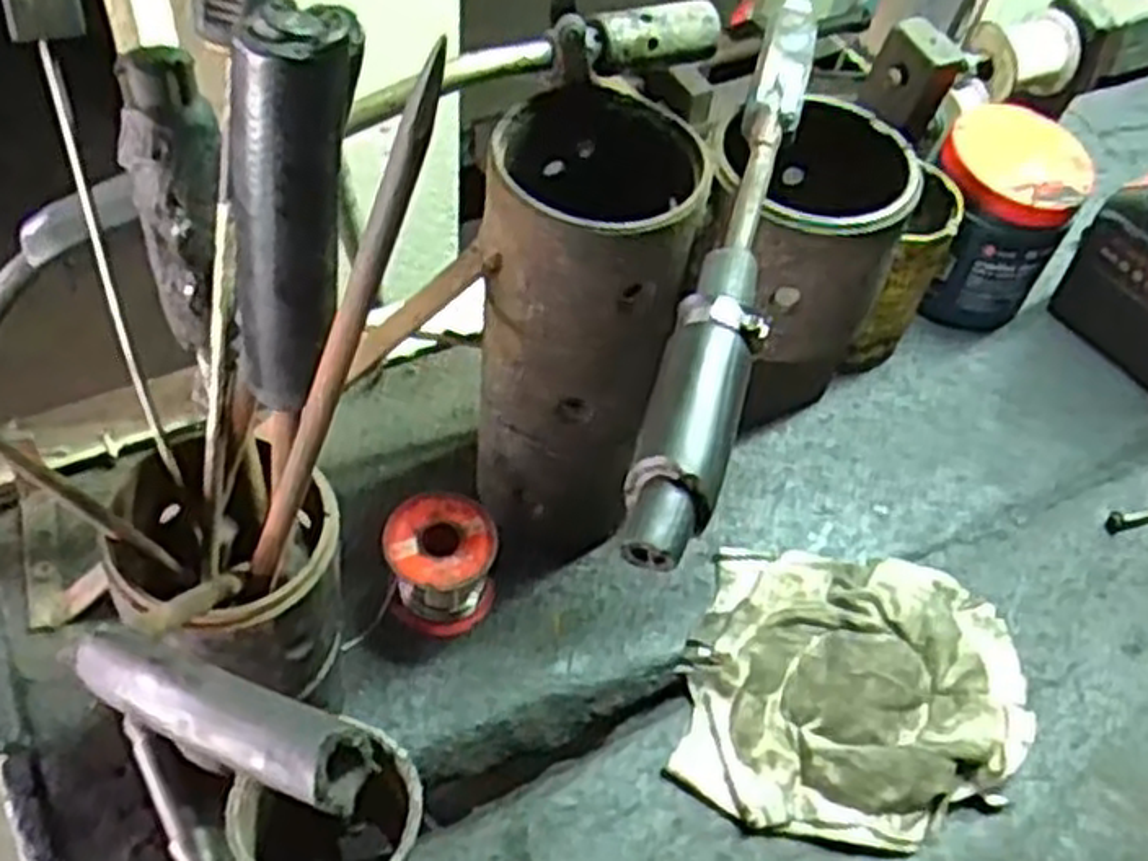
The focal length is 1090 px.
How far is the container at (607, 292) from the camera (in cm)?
52.3
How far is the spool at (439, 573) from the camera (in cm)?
54.4
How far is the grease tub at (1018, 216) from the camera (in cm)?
69.2
